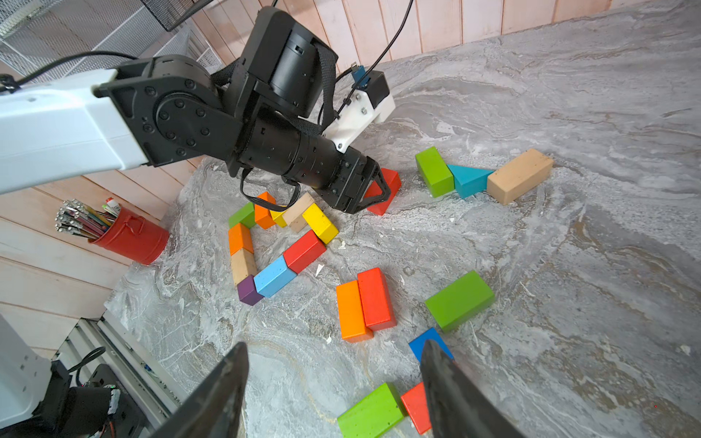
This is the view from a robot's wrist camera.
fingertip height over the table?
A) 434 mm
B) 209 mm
B
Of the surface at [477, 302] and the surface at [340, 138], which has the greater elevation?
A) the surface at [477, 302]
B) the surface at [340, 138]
B
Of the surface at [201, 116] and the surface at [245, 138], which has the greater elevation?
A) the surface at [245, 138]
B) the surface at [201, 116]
B
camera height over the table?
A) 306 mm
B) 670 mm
A
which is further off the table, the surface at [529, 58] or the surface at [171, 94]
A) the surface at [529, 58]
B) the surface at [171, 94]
B
